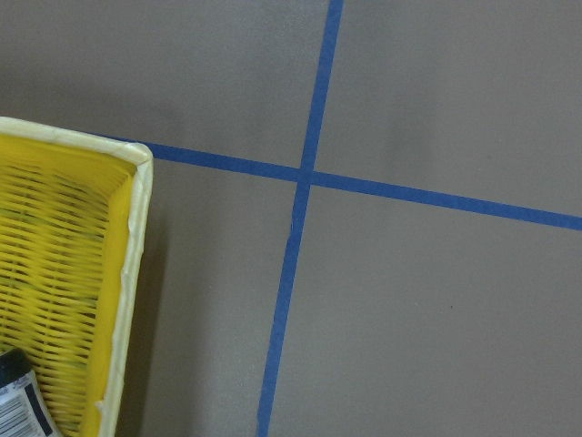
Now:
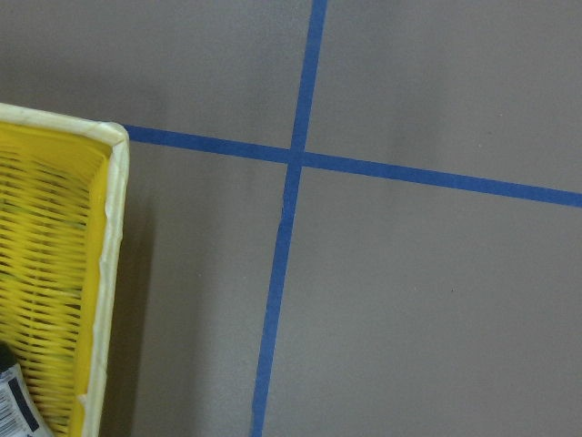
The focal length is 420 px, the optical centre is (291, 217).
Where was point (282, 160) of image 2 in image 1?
[291, 179]
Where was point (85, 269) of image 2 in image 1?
[102, 280]
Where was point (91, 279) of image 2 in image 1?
[110, 290]
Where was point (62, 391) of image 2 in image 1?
[74, 397]
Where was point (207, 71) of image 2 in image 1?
[223, 93]
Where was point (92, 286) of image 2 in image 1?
[111, 296]
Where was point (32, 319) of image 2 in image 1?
[47, 326]
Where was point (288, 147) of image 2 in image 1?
[298, 166]
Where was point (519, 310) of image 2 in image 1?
[514, 327]
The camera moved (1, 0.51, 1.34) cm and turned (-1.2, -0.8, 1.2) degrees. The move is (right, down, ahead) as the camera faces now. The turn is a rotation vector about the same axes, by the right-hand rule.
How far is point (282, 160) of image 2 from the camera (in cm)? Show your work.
Match in image 1: (291, 179)
Lens distortion: small
Corrected for the turn = (291, 179) rotated by (1.2, 0.8, -1.2) degrees = (296, 170)
Shift in x = 296 − 282 = 14 px
Pixels from centre = 296 − 291 = 5 px
Depth = (focal length × move right − pixels from centre × move ahead) / shift = (420 × 1 − 5 × 1.34) / 14 = (420 − 6.7) / 14 = 413.3 / 14 = 29.5 cm
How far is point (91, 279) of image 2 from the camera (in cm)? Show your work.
Match in image 1: (110, 290)
Lens distortion: small
Corrected for the turn = (110, 290) rotated by (1.2, 0.8, -1.2) degrees = (119, 284)
Shift in x = 119 − 91 = 28 px
Pixels from centre = 119 − 291 = -172 px
Depth = (focal length × move right − pixels from centre × move ahead) / shift = (420 × 1 − (-172) × 1.34) / 28 = (420 − (-230.48)) / 28 = 650.48 / 28 = 23.2 cm
